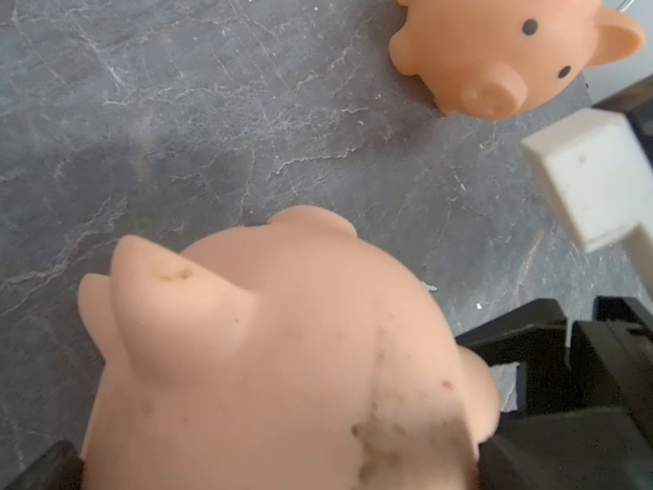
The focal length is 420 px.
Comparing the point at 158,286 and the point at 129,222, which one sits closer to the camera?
the point at 158,286

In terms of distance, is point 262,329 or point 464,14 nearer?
point 262,329

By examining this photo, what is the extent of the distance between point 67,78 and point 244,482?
140mm

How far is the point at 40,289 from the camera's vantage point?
129mm

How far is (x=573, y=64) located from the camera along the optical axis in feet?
0.788

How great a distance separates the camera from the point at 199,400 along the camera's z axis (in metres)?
0.081

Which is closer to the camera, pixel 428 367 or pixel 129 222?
pixel 428 367

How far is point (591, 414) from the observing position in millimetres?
129

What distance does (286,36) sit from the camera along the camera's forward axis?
218 millimetres

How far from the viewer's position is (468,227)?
0.311 meters

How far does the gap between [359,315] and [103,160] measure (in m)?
0.112

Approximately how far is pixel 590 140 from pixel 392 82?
0.590 feet

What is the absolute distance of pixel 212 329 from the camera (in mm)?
81

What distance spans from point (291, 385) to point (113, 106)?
12.6 cm

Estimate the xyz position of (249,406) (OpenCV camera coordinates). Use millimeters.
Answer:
(-15, 28, 81)

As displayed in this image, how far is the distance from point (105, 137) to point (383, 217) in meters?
0.155

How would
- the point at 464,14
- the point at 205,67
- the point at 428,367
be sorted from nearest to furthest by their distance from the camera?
the point at 428,367
the point at 205,67
the point at 464,14

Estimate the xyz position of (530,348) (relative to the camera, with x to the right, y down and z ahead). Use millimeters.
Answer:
(76, 36, 176)

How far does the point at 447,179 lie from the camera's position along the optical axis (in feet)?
0.990

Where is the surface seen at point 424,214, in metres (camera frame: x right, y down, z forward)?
(0.060, -0.019, 0.279)

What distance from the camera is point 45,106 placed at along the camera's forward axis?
0.135 m

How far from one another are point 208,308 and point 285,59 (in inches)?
6.66

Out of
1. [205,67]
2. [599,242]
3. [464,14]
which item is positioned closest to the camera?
[599,242]
